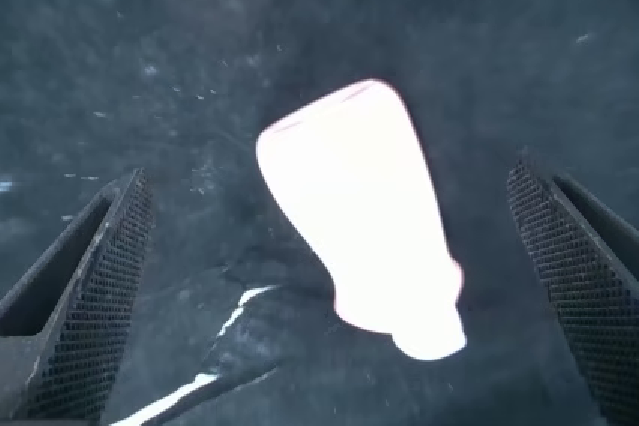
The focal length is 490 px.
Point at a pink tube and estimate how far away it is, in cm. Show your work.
Position in the image: (363, 219)
Edge pixels: (321, 258), (436, 201)
Size in pixels = √((436 − 321)² + (258 − 201)²) = 128 px
Actual size ≈ 4.8 cm
Distance = focal length × actual size / size in pixels = 490 × 4.8 / 128 = 18.4 cm
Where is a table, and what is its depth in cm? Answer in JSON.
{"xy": [0, 63], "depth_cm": 16.2}
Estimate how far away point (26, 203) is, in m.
0.175
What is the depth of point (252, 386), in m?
0.212
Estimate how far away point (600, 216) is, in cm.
9.5
